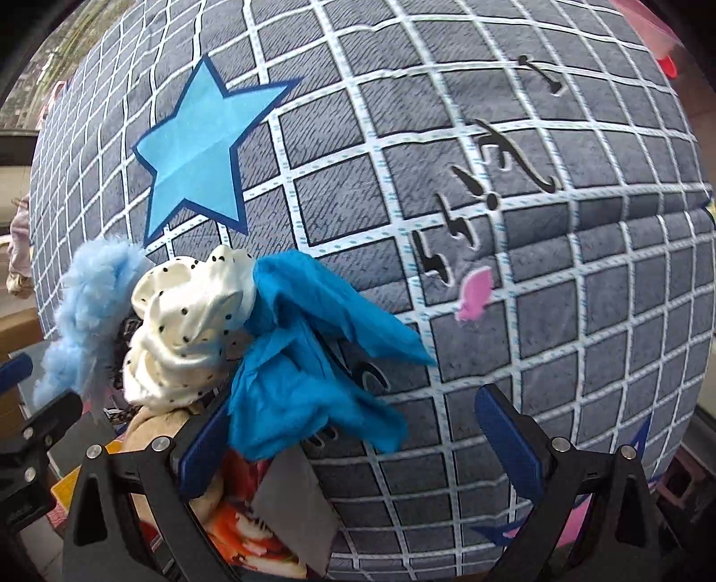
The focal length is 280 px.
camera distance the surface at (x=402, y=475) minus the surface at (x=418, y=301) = 2.7 centimetres.
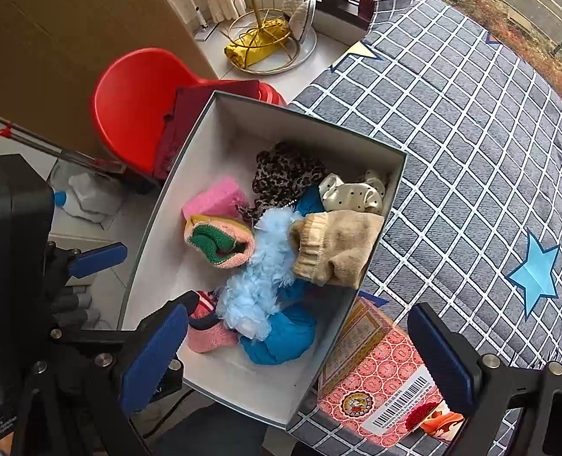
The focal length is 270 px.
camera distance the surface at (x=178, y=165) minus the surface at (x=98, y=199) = -63.8 centimetres.
